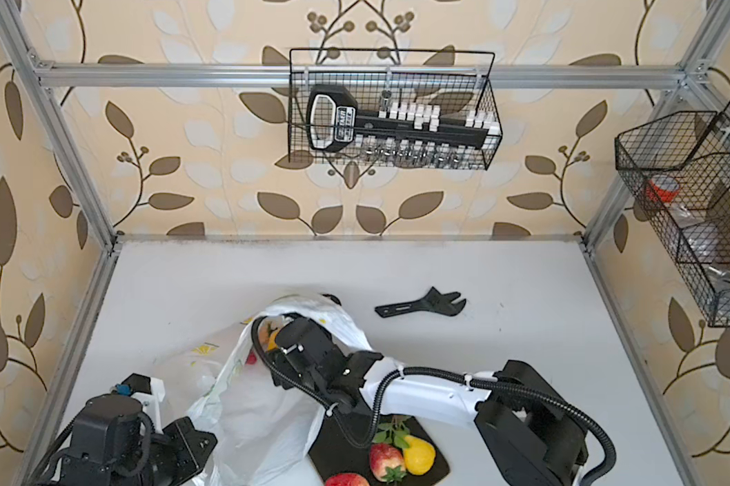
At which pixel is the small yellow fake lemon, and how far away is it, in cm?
(421, 456), 83.8 cm
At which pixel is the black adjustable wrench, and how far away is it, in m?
(449, 304), 1.095 m
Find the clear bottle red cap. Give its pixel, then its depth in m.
(722, 278), 0.733 m
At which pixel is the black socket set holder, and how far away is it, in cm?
(335, 118), 85.5 cm
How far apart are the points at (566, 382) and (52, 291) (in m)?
1.033
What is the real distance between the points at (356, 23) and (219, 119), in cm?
32.3
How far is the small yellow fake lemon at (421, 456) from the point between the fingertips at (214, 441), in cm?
34.9
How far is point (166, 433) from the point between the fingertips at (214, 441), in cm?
10.6
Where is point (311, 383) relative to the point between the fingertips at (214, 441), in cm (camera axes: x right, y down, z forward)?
13.3, -7.3, 3.5
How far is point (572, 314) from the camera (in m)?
1.092
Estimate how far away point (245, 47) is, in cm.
91.5
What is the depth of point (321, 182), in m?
1.144
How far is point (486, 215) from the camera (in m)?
1.211
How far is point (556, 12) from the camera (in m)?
0.863
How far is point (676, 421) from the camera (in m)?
0.977
